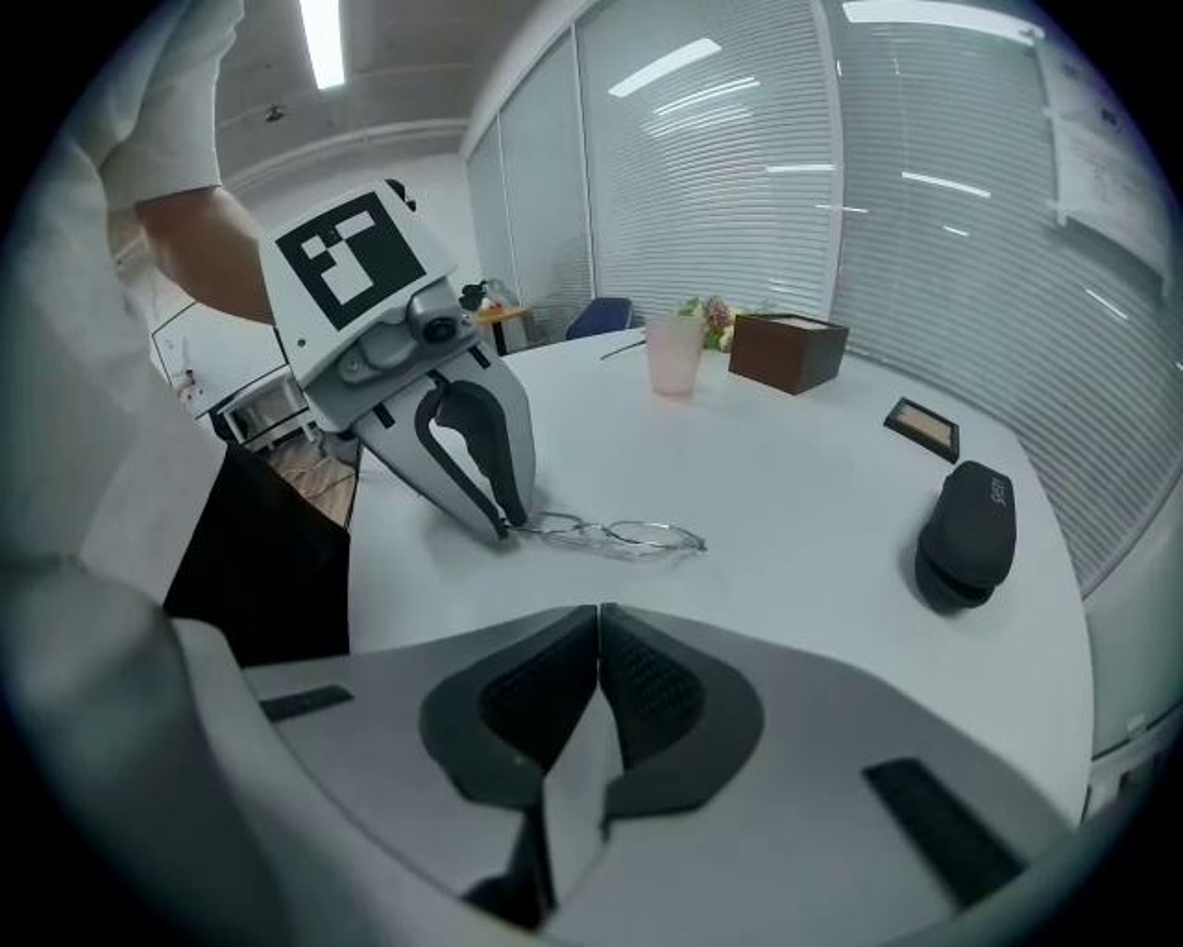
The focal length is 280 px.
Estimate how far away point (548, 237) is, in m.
1.500
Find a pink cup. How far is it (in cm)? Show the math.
Position in the image: (675, 354)
Edge pixels: (647, 356), (701, 356)
Apparent size = 701 − 647 = 54 px
Actual size ≈ 6.8 cm
Depth = focal length × actual size / apparent size = 280 × 6.8 / 54 = 35.3 cm
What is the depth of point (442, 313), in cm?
11.6
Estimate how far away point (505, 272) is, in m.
2.268
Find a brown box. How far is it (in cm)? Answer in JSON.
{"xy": [788, 346], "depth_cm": 33.2}
